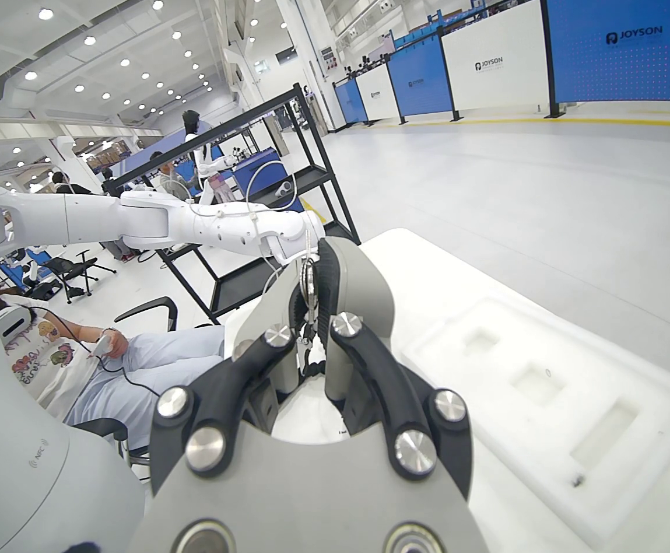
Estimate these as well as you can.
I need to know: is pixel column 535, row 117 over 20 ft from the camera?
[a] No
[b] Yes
[a]
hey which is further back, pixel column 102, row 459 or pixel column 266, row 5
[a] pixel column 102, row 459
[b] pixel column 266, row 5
[b]
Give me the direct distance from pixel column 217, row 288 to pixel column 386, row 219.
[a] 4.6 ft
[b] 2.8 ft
[a]
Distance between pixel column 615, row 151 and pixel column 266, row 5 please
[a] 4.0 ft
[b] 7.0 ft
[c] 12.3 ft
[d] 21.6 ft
[d]
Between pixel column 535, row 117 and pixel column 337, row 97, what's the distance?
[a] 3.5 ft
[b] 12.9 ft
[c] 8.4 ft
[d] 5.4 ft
[b]
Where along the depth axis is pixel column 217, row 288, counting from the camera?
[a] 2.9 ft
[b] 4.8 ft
[b]
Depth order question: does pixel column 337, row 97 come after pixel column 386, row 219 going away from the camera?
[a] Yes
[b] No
[a]
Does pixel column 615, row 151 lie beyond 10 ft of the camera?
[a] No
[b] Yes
[a]
